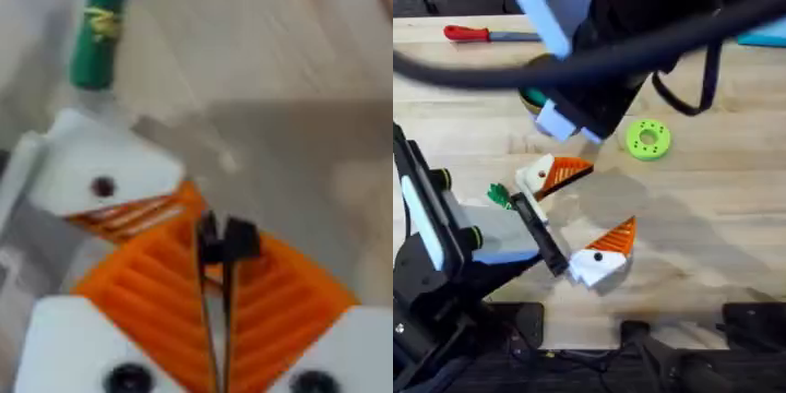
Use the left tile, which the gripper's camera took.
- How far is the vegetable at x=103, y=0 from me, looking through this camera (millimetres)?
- 406 millimetres
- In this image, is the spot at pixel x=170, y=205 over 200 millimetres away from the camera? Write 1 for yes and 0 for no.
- 1
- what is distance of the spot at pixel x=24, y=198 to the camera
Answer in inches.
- 9.9 inches
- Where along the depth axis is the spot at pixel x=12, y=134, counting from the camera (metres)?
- 0.439 metres
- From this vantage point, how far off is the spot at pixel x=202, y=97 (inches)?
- 16.9 inches
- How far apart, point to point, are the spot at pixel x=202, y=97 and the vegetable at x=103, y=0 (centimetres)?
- 8.4 centimetres
